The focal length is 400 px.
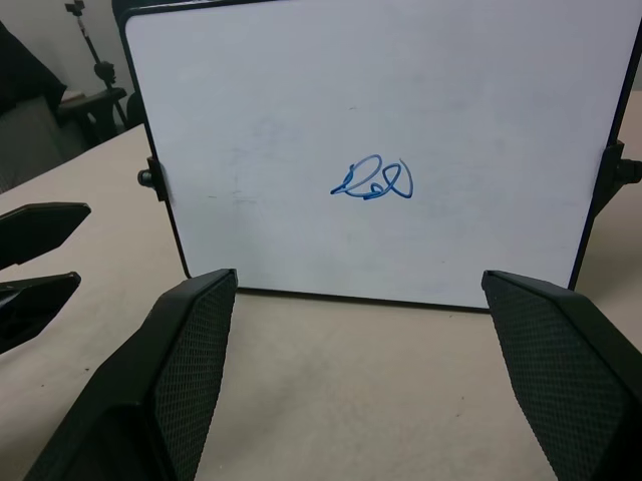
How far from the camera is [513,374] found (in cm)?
8.8

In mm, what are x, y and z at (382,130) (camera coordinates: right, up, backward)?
(40, 65, -236)

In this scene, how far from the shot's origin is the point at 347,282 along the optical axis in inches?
11.66

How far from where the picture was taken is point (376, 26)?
209 millimetres

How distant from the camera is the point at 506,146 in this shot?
0.734 ft

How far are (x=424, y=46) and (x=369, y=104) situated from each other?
42 mm

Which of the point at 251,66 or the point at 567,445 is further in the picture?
the point at 251,66

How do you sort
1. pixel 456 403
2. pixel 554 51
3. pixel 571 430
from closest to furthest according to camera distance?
pixel 571 430 < pixel 554 51 < pixel 456 403

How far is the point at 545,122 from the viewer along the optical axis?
0.213 metres

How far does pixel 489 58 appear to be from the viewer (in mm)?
204

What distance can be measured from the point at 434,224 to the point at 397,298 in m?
0.065

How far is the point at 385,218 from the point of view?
0.865 feet

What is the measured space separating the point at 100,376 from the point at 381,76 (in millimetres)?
209

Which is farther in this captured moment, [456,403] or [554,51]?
[456,403]

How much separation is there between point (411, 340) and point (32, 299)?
0.234 meters

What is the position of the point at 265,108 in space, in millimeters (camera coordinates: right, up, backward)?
(-31, 82, -247)

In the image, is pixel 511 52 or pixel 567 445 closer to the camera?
pixel 567 445

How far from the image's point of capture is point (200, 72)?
0.805 feet

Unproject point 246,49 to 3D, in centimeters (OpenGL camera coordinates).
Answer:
(-4.1, 11.2, -23.2)

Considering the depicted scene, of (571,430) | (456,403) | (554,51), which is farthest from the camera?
(456,403)

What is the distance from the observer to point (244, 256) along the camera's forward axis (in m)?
0.308

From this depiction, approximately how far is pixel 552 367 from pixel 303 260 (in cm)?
22.9

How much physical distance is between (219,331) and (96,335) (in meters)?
0.285
